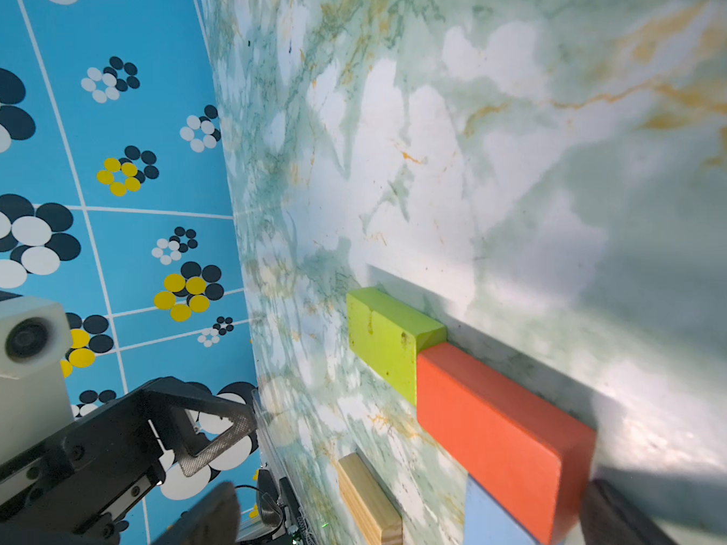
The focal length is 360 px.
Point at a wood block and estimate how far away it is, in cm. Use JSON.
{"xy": [517, 443], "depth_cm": 9.3}
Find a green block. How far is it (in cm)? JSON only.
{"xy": [391, 331], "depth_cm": 14.1}
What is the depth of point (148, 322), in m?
0.547
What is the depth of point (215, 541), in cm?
8.3
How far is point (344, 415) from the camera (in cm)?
24.2
